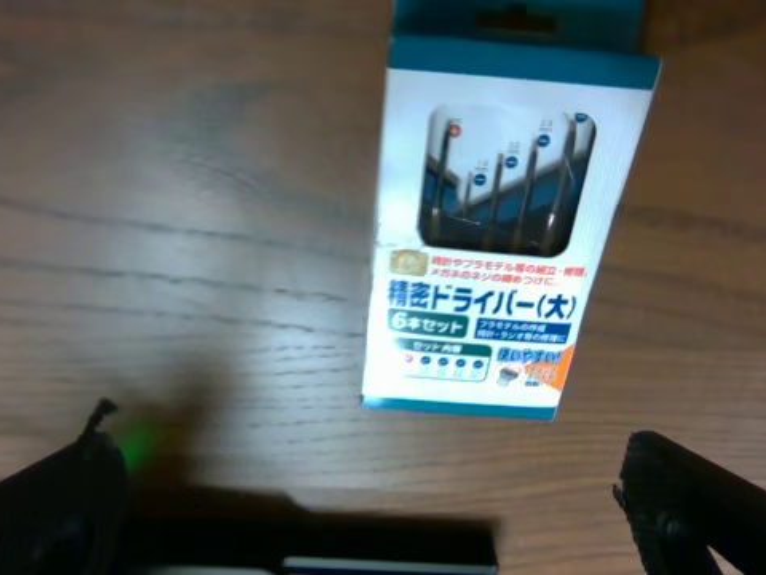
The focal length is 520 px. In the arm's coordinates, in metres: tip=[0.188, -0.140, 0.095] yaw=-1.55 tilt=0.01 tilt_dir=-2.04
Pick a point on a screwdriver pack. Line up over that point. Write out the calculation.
Screwdriver pack: pixel (521, 90)
Spot straight below the gripper: (367, 279)
Gap right in the image ≈ 0.043 m
Gap up in the image ≈ 0.060 m
Image right, in the arm's axes = (cos(yaw), sin(yaw)) = (cos(-1.55), sin(-1.55)) = (0.021, -1.000)
Image up, in the arm's axes = (-sin(yaw), cos(yaw)) = (1.000, 0.021)
Move = gap right × image right + gap up × image up = 0.043 × (0.021, -1.000) + 0.060 × (1.000, 0.021) = (0.061, -0.042) m
Goal = tip + move = (0.188, -0.140) + (0.061, -0.042) = (0.249, -0.182) m
Length of the move = √(0.061² + (-0.042)²) = 0.074 m
Lined up before the move (within 0.02 m)? 0.074 ≥ 0.02, so no
